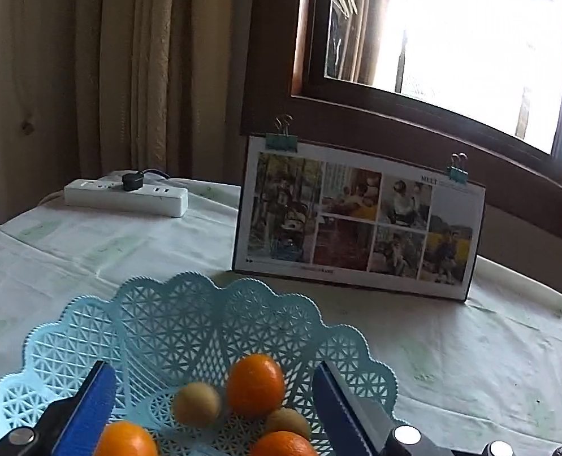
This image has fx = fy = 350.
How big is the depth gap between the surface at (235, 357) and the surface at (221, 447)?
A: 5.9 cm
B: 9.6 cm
A

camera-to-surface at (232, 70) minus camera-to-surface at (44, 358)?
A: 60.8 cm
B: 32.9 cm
A

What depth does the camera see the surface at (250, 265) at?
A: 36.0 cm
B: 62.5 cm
A

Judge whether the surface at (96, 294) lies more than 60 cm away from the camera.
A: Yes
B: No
B

